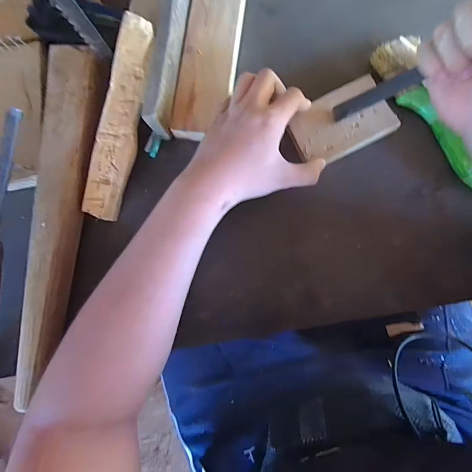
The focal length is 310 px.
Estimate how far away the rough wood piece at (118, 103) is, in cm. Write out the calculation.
Edges: (144, 17), (99, 220)
Actual size: about 22.0 cm
Apparent size = sqrt((144 - 99)^2 + (220 - 17)^2) = 208 px
Distance from the camera = focal length * actual size / apparent size = 310 * 22.0 / 208 = 32.8 cm
